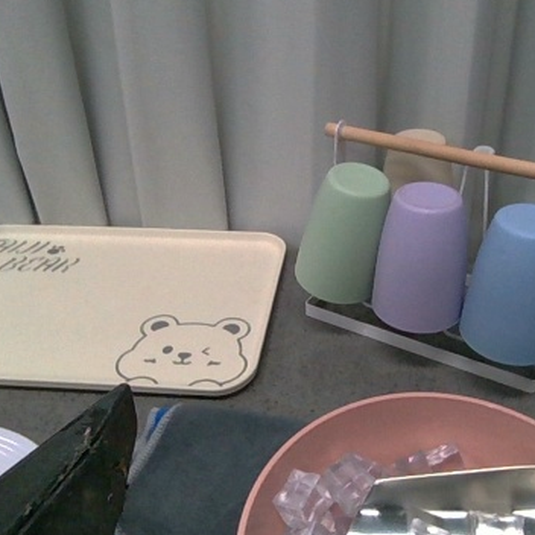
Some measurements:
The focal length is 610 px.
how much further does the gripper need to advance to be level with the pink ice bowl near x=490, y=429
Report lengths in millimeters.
187 mm
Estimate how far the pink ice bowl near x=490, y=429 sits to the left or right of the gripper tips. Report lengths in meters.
right: 0.092 m
